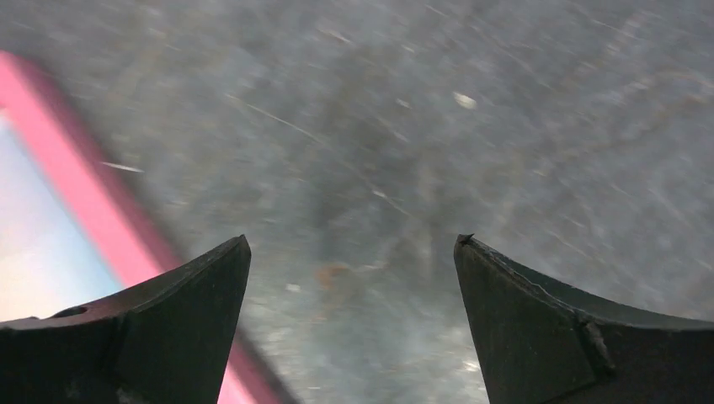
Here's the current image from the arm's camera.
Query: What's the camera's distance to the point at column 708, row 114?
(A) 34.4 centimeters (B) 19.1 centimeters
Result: (B)
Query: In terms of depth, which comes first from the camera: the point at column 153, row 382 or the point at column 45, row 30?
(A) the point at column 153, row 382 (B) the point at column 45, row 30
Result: (A)
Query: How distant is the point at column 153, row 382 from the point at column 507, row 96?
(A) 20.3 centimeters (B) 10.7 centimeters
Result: (A)
